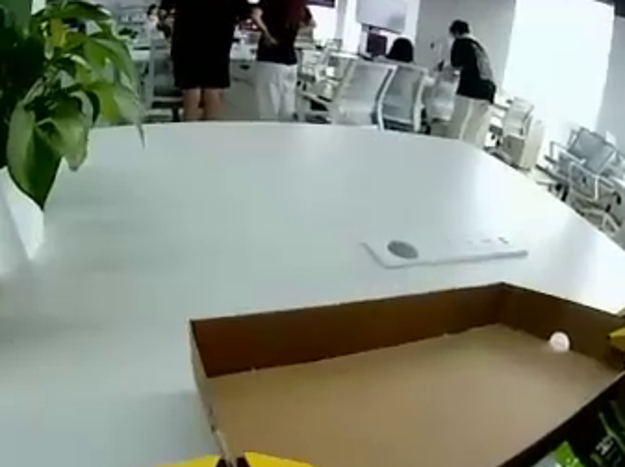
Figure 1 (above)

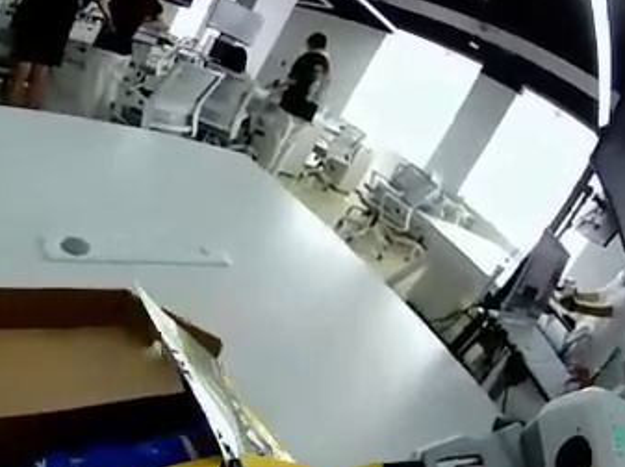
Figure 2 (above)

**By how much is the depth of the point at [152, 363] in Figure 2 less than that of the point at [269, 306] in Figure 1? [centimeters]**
6.8

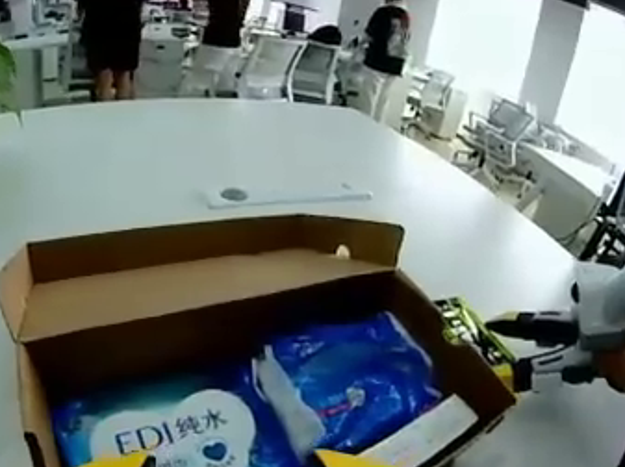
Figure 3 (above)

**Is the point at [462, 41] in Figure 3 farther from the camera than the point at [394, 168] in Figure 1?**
Yes

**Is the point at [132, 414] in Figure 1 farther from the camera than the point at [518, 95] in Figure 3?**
No

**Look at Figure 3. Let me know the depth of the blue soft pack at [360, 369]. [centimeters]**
27.5

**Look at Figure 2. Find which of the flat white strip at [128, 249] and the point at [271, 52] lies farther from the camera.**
point at [271, 52]

